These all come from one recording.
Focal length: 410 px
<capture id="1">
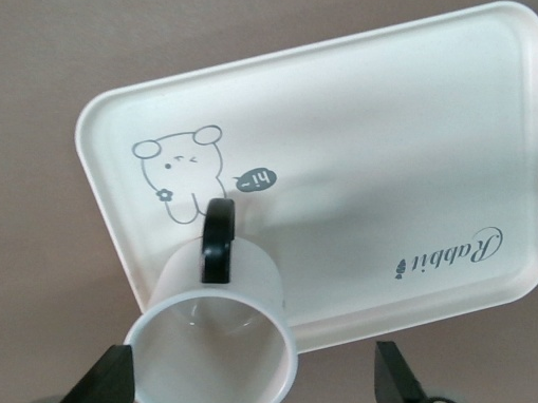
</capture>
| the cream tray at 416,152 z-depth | 28cm |
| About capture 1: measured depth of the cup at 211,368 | 28cm |
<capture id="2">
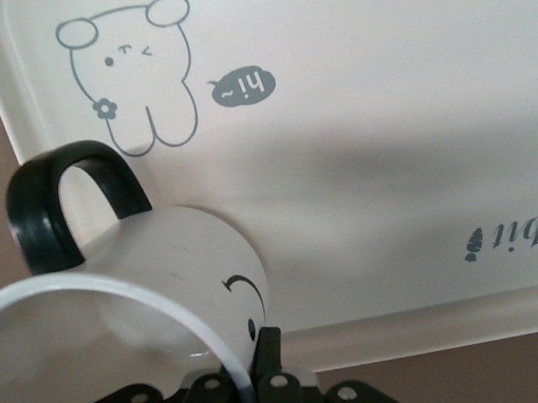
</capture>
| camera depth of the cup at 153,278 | 11cm |
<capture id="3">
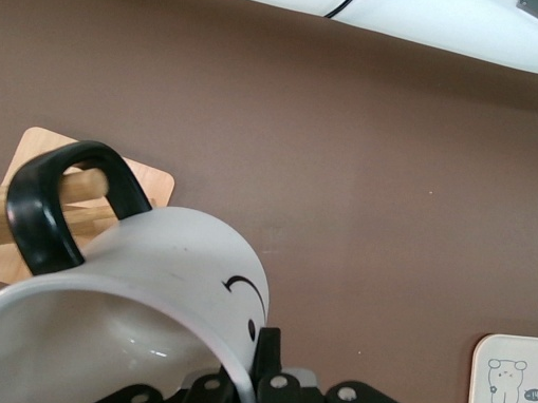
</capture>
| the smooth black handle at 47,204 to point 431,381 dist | 53cm |
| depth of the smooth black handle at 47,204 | 11cm |
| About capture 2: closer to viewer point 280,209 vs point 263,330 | point 263,330 |
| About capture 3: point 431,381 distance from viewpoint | 51cm |
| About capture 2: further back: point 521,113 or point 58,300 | point 521,113 |
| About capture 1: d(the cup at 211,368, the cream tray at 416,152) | 20cm |
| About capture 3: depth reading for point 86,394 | 17cm |
